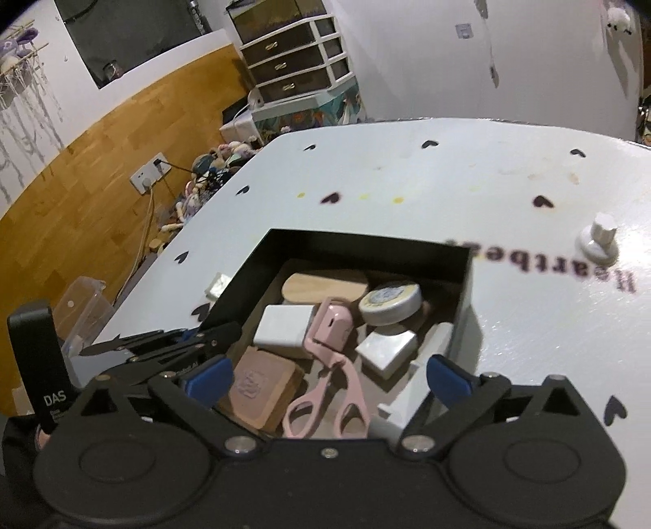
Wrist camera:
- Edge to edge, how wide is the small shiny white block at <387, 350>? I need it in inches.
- 1.5 inches
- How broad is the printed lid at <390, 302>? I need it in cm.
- 5.0 centimeters
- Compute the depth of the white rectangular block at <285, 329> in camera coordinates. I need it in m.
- 0.260 meters
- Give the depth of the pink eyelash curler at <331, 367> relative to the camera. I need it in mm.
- 230 millimeters
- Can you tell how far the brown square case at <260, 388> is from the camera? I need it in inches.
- 9.2 inches
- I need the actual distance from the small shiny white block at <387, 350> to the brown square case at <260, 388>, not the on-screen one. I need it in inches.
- 4.2 inches
